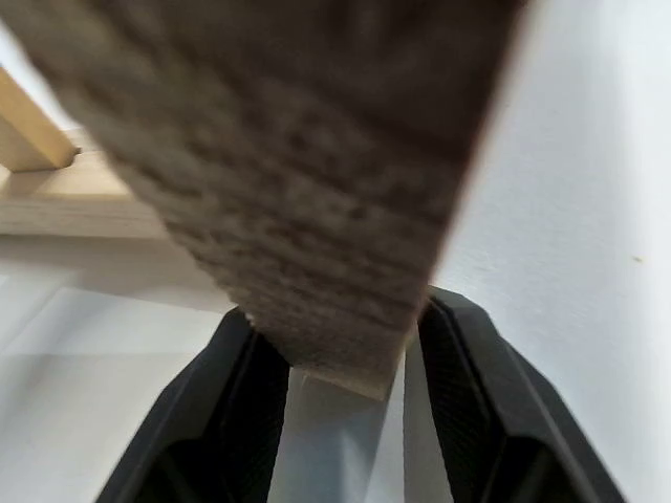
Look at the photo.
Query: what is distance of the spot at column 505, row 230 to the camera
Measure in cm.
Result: 11.6 cm
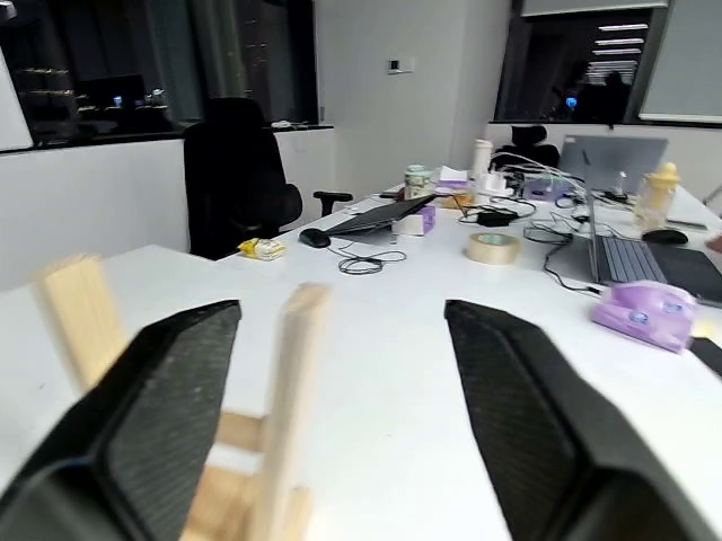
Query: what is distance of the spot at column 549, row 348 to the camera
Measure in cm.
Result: 6.9 cm
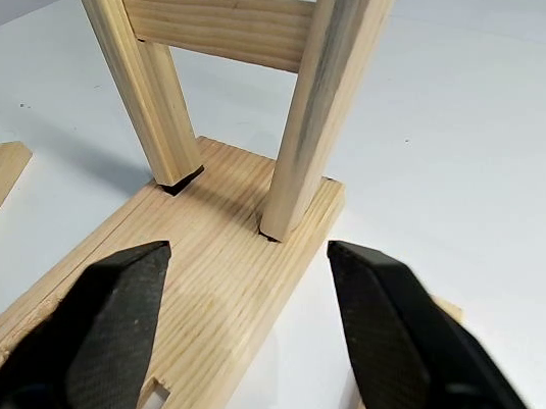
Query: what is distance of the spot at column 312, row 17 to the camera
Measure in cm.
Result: 11.9 cm
